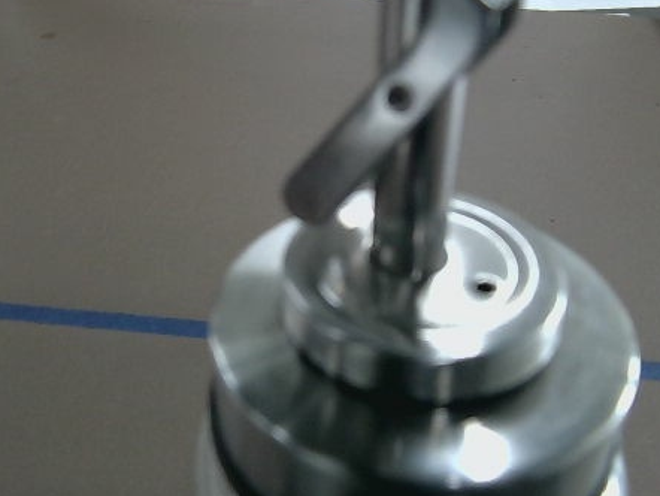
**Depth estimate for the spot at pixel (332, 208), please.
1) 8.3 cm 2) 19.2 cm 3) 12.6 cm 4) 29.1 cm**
3)

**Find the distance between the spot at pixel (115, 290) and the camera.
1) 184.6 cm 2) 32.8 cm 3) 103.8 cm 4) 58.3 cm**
2)

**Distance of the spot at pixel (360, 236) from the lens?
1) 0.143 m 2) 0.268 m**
1)

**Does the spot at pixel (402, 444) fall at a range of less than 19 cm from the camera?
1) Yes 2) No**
1)

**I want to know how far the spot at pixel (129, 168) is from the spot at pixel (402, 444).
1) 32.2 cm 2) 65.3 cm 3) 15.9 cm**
1)

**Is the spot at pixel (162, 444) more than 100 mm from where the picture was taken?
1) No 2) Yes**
2)

